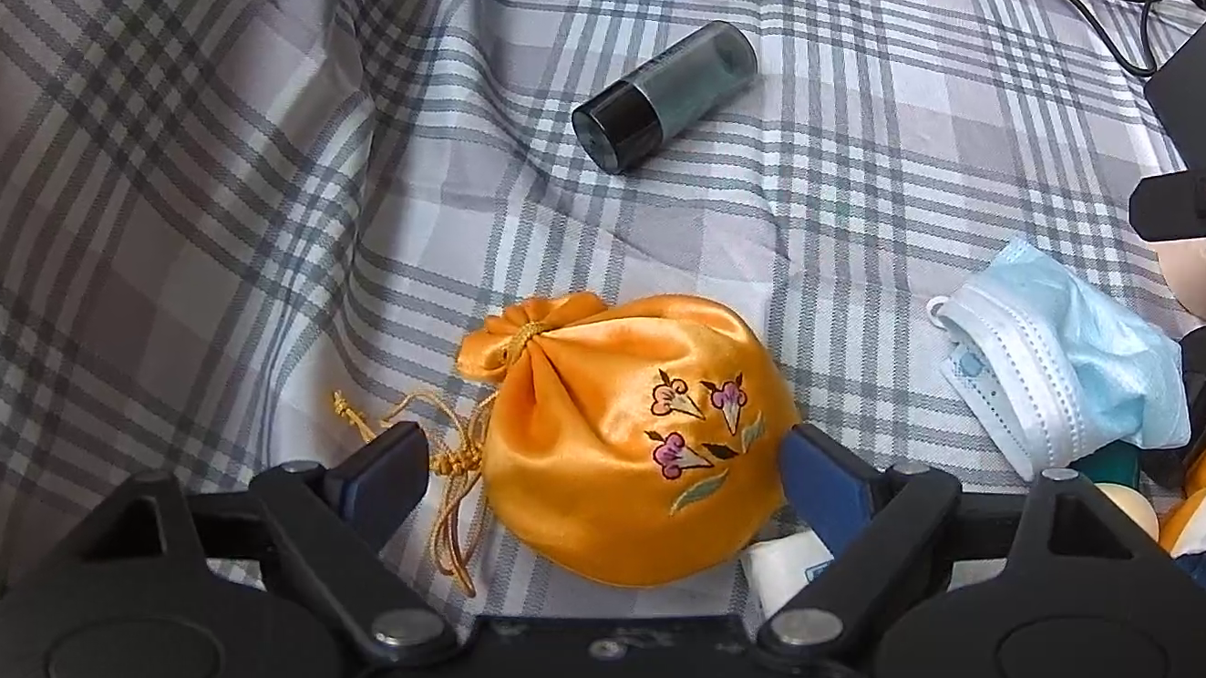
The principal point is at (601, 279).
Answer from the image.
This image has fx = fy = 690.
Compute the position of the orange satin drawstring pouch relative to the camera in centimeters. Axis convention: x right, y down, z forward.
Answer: (0.4, 3.7, 14.1)
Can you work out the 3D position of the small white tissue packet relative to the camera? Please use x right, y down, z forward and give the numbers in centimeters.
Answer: (4.0, 6.9, 14.3)
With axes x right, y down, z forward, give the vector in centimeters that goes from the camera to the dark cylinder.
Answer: (1.9, -5.5, 22.9)
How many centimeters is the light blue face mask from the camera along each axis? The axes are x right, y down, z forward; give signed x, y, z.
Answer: (10.7, 2.2, 13.7)
